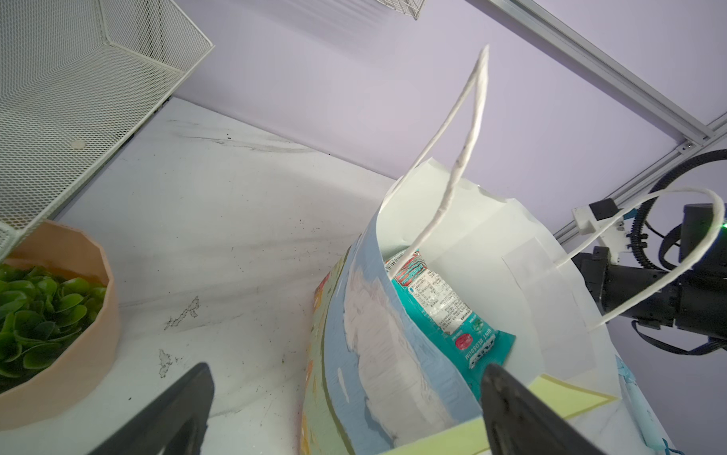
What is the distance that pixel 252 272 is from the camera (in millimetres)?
390

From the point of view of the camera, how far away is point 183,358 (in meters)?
0.294

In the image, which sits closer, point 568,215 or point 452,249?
point 452,249

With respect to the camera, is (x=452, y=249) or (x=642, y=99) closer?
(x=452, y=249)

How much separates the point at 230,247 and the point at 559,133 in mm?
768

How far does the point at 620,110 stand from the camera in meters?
0.636

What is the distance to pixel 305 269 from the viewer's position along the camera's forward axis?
0.431 m

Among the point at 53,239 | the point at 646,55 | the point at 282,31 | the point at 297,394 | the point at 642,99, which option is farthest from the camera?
the point at 642,99

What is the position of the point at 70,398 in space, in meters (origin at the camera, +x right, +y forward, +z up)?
(-0.256, 0.220, -0.140)

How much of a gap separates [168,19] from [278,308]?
1.253 ft

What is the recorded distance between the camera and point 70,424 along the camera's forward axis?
0.752 feet

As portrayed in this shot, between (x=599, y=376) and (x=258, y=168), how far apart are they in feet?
1.752

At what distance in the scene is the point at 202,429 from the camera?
0.282ft

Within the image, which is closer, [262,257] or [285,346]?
[285,346]

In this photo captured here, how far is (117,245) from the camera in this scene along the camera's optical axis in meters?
0.331

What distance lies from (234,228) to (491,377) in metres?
0.414

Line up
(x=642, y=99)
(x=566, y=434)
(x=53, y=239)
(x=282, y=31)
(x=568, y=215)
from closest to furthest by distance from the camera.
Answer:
(x=566, y=434) < (x=53, y=239) < (x=282, y=31) < (x=642, y=99) < (x=568, y=215)

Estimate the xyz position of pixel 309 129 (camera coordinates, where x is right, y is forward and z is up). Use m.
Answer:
(-0.130, 0.635, 0.220)

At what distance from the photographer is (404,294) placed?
0.287m

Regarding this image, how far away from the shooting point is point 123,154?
0.410 meters

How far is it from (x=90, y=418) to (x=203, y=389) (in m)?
0.278

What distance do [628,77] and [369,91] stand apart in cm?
52.1

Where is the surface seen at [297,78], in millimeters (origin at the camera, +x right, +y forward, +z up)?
(-140, 555, 293)
